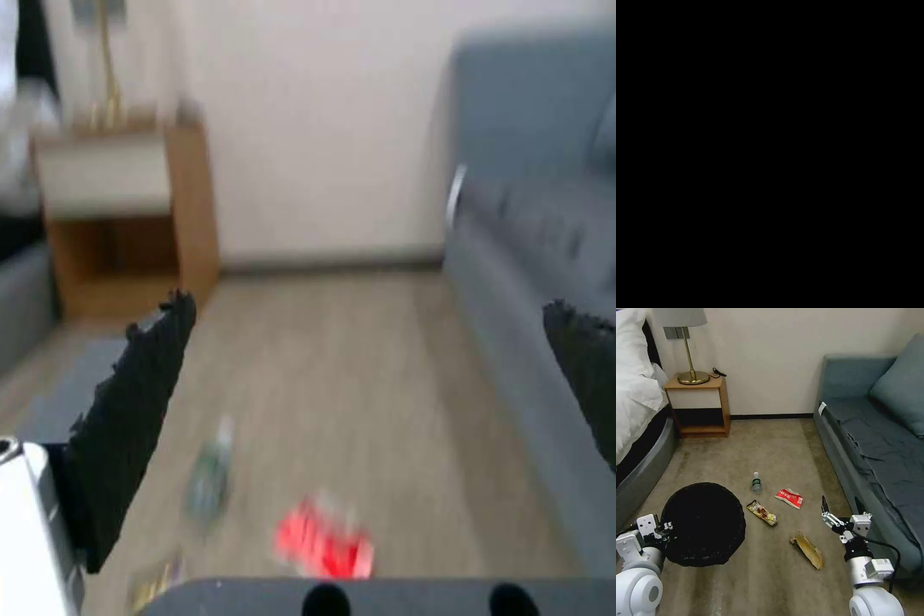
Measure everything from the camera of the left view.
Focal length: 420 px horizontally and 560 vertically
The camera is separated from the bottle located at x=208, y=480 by 66.9 centimetres.
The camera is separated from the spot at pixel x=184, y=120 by 129.0 centimetres.
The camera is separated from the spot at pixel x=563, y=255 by 55.4 centimetres.
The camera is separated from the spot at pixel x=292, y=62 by 137.5 centimetres.
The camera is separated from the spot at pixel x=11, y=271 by 113.9 centimetres.
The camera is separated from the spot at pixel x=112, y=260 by 155.7 centimetres.
